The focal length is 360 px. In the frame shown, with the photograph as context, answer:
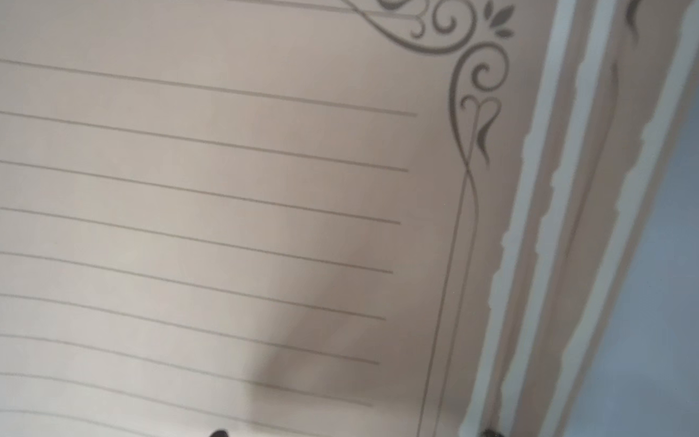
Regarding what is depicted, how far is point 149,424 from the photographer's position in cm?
10.4

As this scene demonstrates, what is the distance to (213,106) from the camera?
0.088 m

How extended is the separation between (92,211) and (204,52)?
0.160ft

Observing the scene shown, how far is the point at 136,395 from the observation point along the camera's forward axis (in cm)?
10.3

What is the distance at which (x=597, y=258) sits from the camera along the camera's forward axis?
8.0 centimetres

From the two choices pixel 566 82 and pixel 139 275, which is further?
pixel 139 275

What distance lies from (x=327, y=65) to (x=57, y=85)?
0.223 ft

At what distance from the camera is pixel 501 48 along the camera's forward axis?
0.077 meters

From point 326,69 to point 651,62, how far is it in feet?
0.218

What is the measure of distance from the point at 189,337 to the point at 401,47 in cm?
8.7

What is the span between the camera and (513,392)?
3.44 inches

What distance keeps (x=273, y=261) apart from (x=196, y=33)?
52 millimetres

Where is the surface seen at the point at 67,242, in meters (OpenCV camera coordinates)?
(-0.076, 0.006, 0.098)

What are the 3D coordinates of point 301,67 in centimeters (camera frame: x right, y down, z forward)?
(-1.1, -3.2, 8.4)

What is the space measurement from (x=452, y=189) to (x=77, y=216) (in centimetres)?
9.7

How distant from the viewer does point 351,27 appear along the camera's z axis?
81 mm

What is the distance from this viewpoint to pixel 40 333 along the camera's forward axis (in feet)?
0.340

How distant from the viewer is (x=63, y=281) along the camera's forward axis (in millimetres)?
100

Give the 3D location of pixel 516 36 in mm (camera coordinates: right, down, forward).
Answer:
(35, -35, 77)
